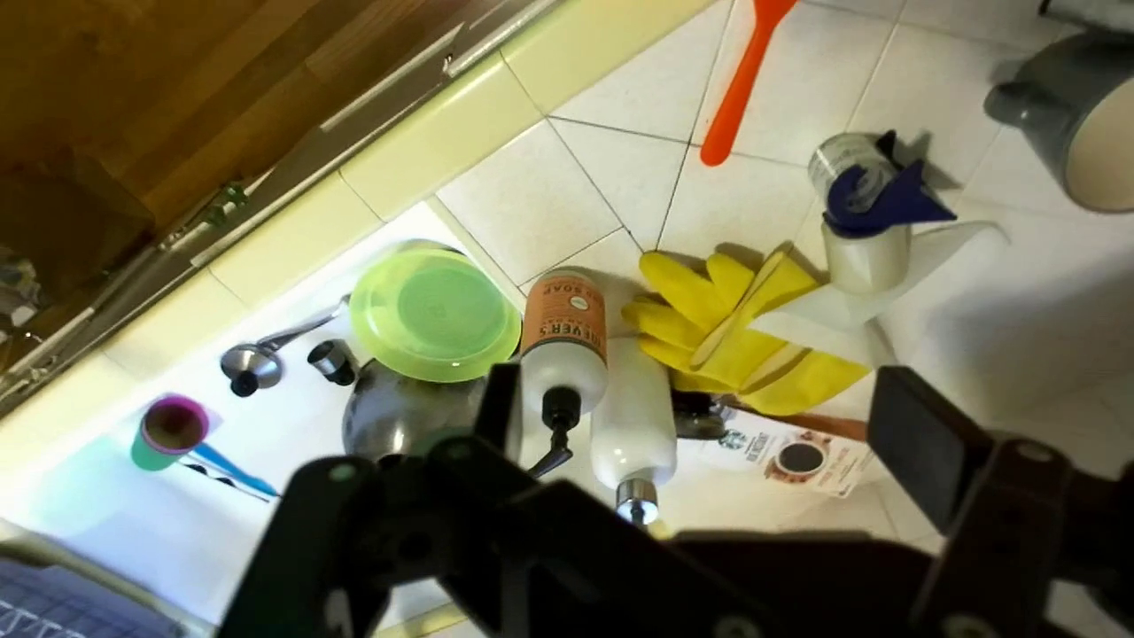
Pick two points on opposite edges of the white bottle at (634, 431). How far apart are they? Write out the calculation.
True size ≈ 6.6 cm
Endpoints: (591, 431), (675, 431)
Size in pixels = 675 − 591 = 84 px
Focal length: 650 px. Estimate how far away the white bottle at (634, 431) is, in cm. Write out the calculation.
Distance from the camera = focal length × true size ÷ size in pixels = 650 × 6.6 ÷ 84 = 51.1 cm
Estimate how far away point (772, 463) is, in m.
0.651
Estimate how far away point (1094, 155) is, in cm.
37.6
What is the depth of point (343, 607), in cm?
8.4
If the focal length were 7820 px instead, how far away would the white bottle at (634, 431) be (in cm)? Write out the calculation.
Distance from the camera = focal length × true size ÷ size in pixels = 7820 × 6.6 ÷ 84 = 614.4 cm
